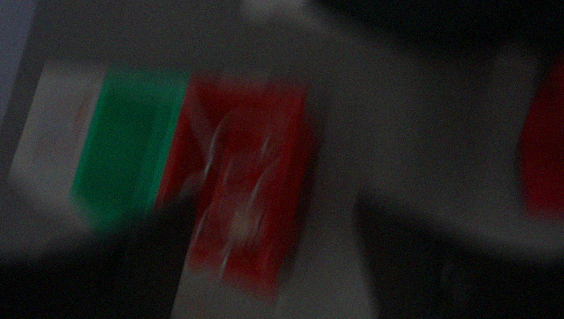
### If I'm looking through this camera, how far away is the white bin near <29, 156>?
Roughly 361 millimeters

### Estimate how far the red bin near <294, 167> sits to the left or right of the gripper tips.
Right 18 millimeters

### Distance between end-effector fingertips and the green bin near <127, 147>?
Roughly 277 millimeters

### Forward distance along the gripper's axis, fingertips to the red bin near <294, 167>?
Roughly 76 millimeters

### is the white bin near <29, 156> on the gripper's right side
No

